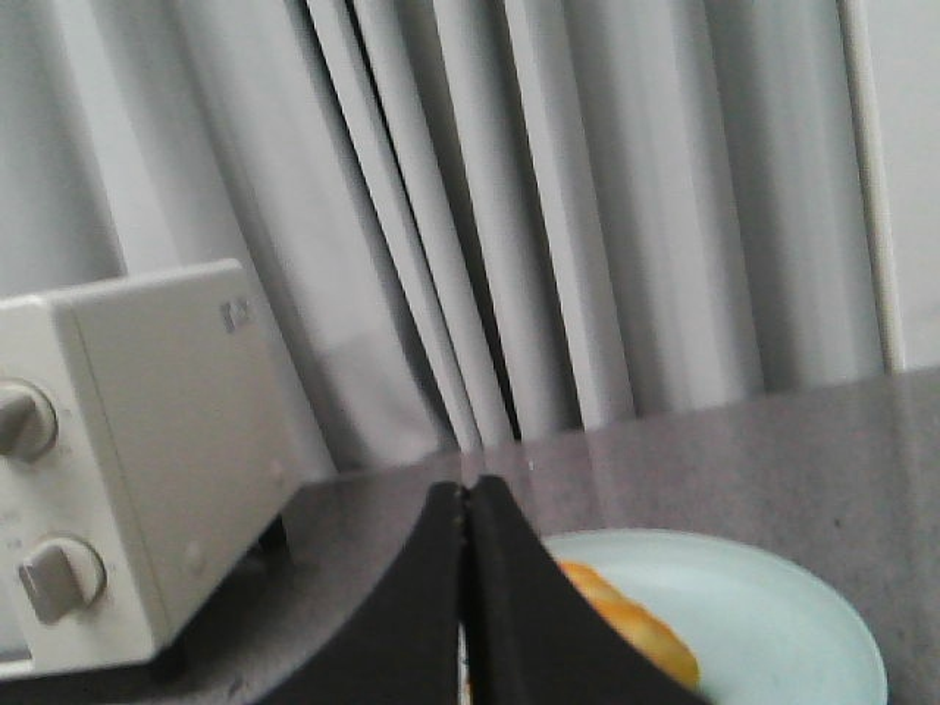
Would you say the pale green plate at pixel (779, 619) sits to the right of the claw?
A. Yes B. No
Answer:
A
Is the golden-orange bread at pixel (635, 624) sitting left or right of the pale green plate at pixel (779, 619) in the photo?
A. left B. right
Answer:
A
